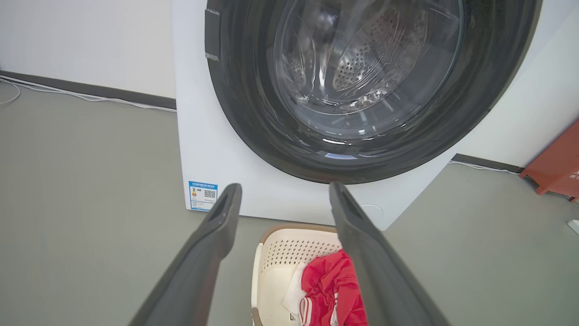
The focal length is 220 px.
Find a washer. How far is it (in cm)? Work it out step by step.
Pixel: (336, 91)
Edge pixels: (177, 115), (485, 115)
Apparent size = 485 − 177 = 308 px
True size ≈ 55.6 cm
Depth = focal length × true size ÷ apparent size = 220 × 55.6 ÷ 308 = 39.7 cm
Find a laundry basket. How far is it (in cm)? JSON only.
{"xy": [294, 242], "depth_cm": 51.1}
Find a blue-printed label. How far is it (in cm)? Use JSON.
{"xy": [201, 190], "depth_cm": 54.5}
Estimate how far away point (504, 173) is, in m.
1.155
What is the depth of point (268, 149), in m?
0.438
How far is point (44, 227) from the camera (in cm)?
49.9
